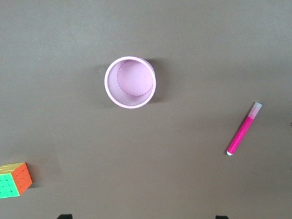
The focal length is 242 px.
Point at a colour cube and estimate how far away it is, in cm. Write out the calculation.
Position in the image: (10, 180)
Edge pixels: (4, 165), (15, 197)
Size in pixels = √((15 - 4)² + (197 - 165)²) = 34 px
Physical size ≈ 8.3 cm
Depth = focal length × physical size / size in pixels = 242 × 8.3 / 34 = 59.1 cm
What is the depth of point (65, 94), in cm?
52.7
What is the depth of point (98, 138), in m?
0.560
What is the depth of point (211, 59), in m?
0.496
